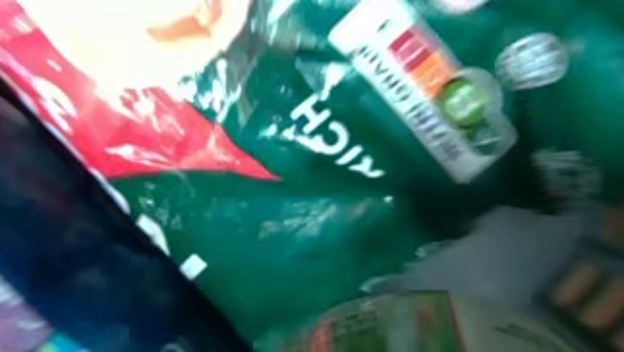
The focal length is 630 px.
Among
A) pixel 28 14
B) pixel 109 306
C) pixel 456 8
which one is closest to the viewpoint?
pixel 456 8

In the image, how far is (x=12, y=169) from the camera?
0.180 m

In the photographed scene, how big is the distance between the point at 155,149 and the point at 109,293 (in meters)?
0.046

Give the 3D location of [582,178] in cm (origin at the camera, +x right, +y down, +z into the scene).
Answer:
(6.2, 0.0, 13.7)

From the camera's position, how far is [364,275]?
0.171 m

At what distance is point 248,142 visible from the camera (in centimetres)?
15.1

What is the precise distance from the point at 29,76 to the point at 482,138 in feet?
0.372

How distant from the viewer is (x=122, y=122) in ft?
0.537

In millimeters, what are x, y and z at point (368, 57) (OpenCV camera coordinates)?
(12, -25, 135)

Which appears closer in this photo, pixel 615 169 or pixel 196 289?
pixel 615 169

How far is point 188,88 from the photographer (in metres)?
0.152

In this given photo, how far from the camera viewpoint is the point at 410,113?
0.136m

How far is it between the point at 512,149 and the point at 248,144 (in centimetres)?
6.1

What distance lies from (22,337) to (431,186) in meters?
0.117

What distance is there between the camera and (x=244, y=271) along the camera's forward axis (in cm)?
17.7

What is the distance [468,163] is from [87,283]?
11.0 cm

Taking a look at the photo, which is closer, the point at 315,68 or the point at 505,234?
the point at 315,68

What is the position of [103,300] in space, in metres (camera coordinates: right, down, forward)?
(-0.057, 0.035, 0.180)

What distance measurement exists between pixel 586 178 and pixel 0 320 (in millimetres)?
154

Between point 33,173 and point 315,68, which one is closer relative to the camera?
point 315,68

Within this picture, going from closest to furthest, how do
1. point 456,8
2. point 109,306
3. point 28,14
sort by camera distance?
point 456,8
point 28,14
point 109,306

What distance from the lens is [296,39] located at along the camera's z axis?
13.6cm

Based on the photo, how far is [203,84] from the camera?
150 mm
